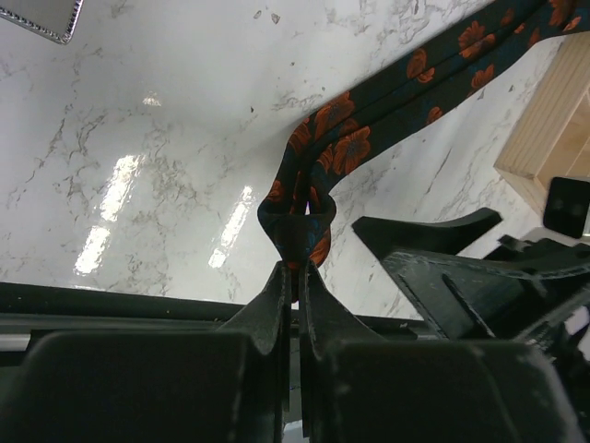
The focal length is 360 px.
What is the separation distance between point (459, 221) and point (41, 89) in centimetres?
28.7

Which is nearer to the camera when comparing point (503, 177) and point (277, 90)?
point (277, 90)

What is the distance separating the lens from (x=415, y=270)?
20.2 cm

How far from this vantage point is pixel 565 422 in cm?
2.9

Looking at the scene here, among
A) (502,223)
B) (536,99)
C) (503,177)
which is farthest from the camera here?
(502,223)

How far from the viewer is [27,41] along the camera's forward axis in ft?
0.47

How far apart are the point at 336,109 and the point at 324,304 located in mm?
186

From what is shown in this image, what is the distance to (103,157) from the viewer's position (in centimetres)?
17.8

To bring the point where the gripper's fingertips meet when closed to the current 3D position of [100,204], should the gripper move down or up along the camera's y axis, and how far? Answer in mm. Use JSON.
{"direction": "up", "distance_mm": 28}

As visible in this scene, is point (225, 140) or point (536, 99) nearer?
point (225, 140)

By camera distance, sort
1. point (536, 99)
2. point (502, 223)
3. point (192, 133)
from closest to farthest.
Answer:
point (192, 133) < point (536, 99) < point (502, 223)

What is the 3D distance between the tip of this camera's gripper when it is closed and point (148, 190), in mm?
103

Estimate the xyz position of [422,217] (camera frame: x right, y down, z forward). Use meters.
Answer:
(0.135, -0.006, 0.398)

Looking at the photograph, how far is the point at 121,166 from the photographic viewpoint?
0.608 ft

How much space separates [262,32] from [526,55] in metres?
0.33

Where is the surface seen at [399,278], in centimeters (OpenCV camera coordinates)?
(5.6, 3.1, 20.2)

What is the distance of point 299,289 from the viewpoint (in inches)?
4.25

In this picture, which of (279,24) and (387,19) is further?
(387,19)

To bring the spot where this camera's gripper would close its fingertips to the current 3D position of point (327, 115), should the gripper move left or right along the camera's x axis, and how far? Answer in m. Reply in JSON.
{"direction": "right", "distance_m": 0.021}

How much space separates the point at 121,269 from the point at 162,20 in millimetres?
135

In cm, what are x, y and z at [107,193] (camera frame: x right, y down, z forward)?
(-10.0, -1.5, 18.7)

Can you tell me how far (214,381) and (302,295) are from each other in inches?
2.81

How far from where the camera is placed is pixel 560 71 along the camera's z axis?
1.379ft

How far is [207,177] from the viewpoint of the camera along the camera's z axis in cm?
21.8

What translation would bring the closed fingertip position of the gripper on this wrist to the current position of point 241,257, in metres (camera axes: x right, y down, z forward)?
(-0.040, 0.006, 0.114)

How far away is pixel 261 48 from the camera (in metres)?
0.20

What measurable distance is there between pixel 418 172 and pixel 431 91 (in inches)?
3.30
